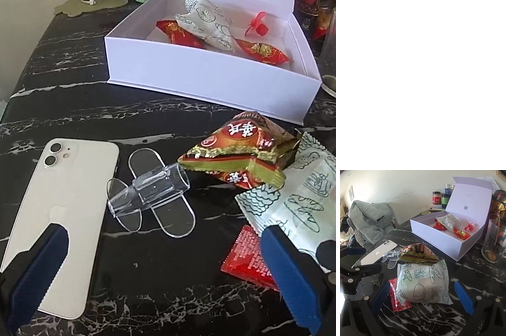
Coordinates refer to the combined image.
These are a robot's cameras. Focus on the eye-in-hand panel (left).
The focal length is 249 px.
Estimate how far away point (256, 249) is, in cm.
15.4
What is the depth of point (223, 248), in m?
0.163
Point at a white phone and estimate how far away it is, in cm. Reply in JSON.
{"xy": [80, 198], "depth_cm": 17.7}
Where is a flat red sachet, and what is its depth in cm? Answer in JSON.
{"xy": [248, 259], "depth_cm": 15.1}
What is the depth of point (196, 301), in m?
0.141
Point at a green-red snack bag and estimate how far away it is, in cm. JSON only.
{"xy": [246, 153], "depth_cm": 15.9}
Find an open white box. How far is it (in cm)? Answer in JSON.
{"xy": [206, 85], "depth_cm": 24.2}
